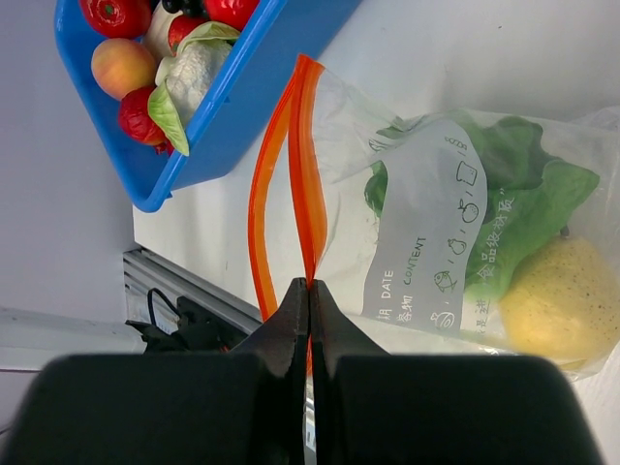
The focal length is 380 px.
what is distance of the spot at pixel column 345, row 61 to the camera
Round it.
38cm
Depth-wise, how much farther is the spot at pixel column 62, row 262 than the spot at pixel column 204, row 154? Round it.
29cm
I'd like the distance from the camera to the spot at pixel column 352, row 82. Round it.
38cm
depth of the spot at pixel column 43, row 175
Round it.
63cm
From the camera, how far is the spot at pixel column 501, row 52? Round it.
29cm
